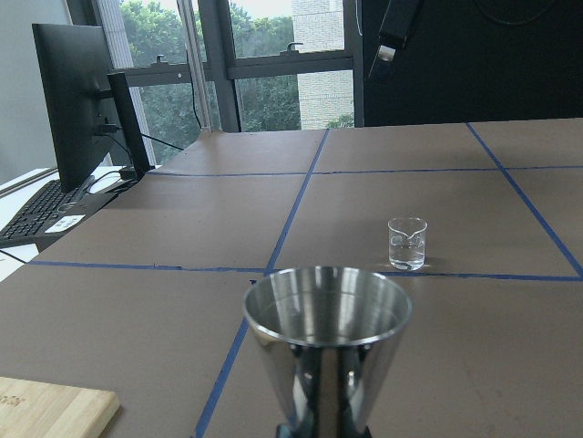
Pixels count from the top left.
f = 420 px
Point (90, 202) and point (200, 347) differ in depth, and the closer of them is point (200, 347).
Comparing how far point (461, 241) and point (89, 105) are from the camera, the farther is point (89, 105).
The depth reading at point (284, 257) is sixty-two centimetres.
